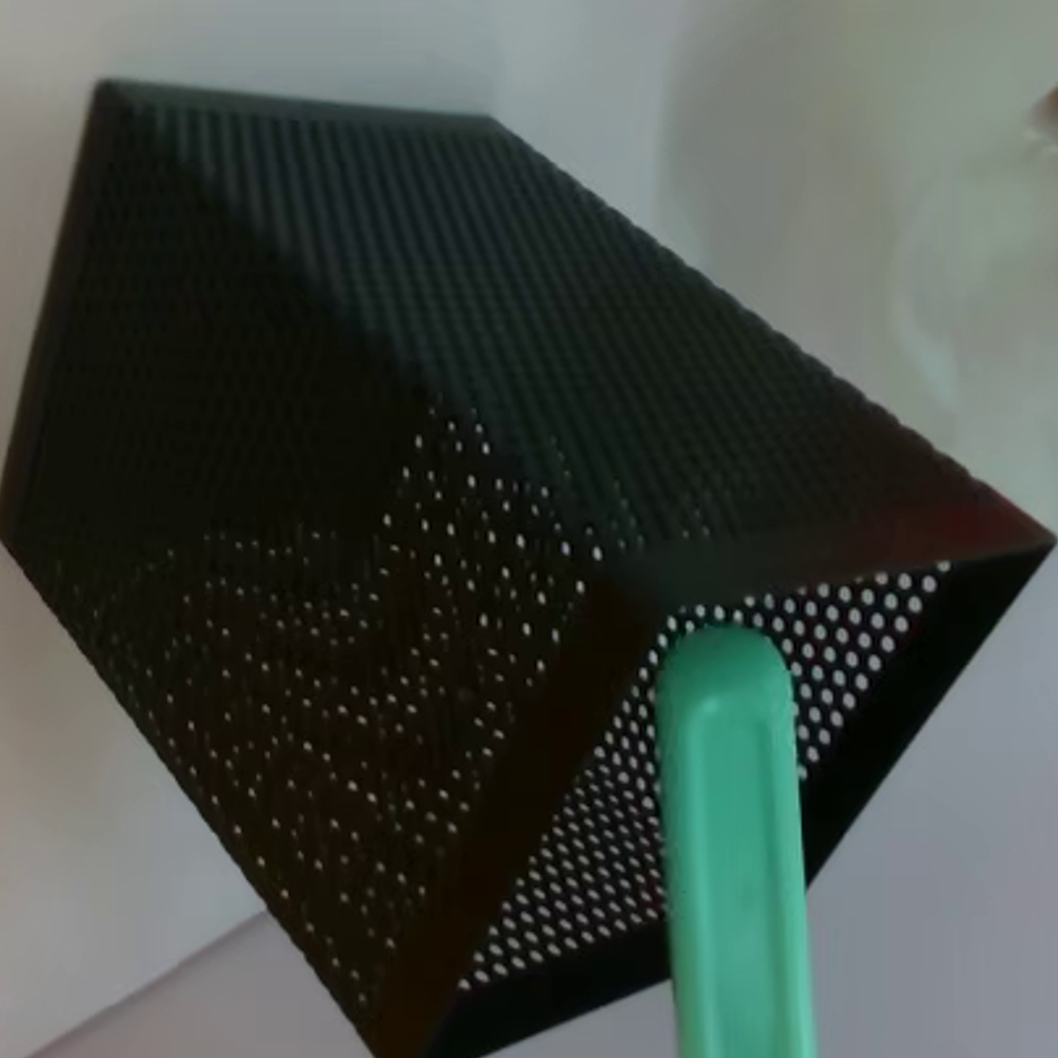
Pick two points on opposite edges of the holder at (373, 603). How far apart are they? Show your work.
Real span ≈ 10.0 cm
Opposite edges: (205, 821), (641, 231)
Span in the image = √((641 - 205)² + (821 - 231)²) = 734 px
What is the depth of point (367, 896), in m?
0.179
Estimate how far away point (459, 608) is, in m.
0.162
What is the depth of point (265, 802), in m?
0.193
